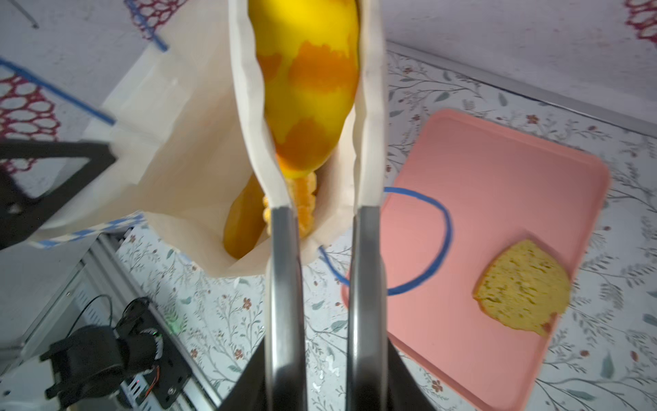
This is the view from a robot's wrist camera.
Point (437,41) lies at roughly 47.7 centimetres from the camera.
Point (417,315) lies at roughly 35.2 centimetres from the camera.
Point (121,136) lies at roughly 19.7 centimetres from the camera.
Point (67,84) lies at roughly 41.2 centimetres from the camera.
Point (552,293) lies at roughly 30.1 centimetres from the camera.
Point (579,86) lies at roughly 39.1 centimetres from the camera.
